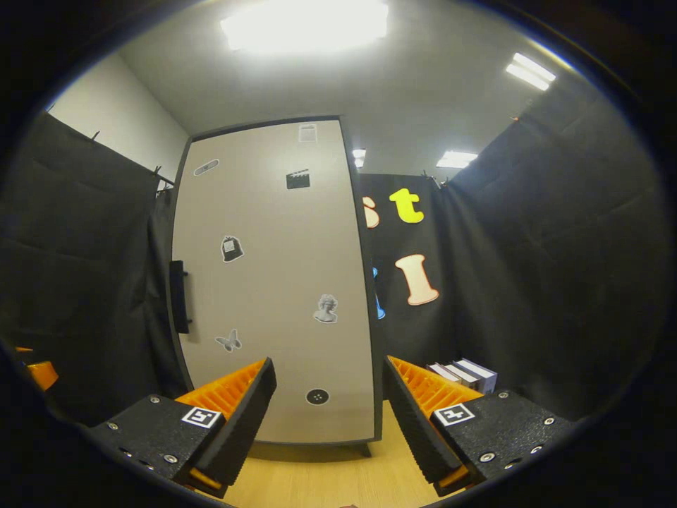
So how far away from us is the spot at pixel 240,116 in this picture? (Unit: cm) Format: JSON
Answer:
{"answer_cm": 220}
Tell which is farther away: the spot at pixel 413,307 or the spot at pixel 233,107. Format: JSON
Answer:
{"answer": "spot at pixel 233,107"}
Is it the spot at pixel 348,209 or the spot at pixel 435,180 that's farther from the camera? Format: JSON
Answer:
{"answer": "spot at pixel 435,180"}
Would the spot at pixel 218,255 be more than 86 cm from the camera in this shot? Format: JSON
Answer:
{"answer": false}
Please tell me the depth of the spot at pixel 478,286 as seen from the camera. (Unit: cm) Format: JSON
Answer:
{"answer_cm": 82}
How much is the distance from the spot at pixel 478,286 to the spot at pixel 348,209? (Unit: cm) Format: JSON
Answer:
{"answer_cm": 76}
